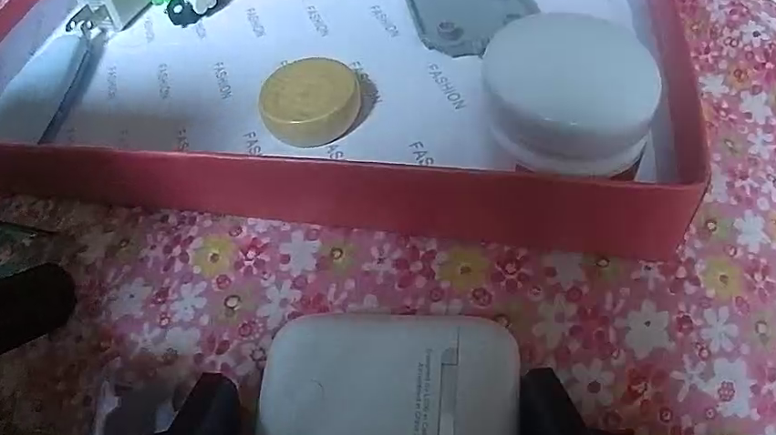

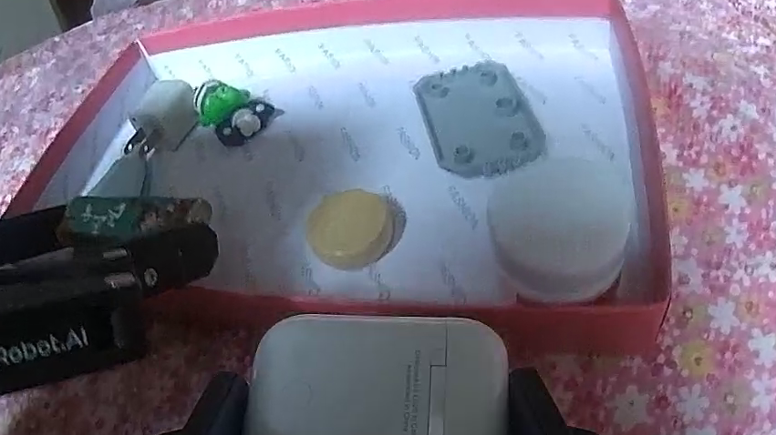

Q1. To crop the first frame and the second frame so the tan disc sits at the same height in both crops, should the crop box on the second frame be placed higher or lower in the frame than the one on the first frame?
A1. Lower

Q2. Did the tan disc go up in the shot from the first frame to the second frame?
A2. No

